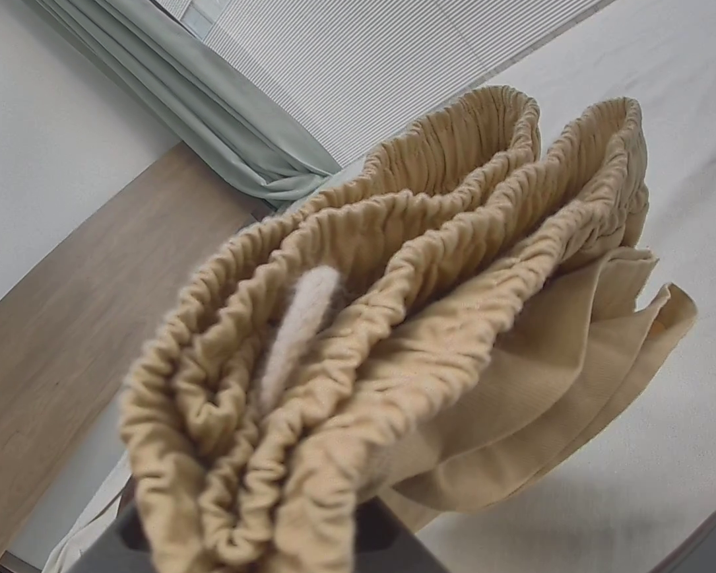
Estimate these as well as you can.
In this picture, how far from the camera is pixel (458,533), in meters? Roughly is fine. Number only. 0.24
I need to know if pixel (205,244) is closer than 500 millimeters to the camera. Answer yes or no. no
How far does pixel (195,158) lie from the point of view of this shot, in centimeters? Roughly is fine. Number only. 112
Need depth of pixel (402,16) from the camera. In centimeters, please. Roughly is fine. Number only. 84
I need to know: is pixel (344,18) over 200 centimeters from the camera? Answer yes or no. no
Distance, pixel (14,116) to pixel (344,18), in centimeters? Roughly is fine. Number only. 113
